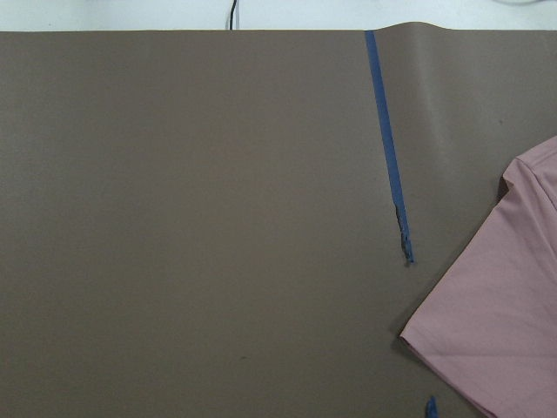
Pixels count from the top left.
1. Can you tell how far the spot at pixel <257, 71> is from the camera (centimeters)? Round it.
approx. 41 centimeters
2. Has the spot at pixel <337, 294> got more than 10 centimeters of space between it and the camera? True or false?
true
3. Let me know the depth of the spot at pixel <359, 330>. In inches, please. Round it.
approx. 13 inches
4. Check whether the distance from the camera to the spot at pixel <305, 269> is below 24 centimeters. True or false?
false
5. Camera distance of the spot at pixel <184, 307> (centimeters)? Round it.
approx. 33 centimeters
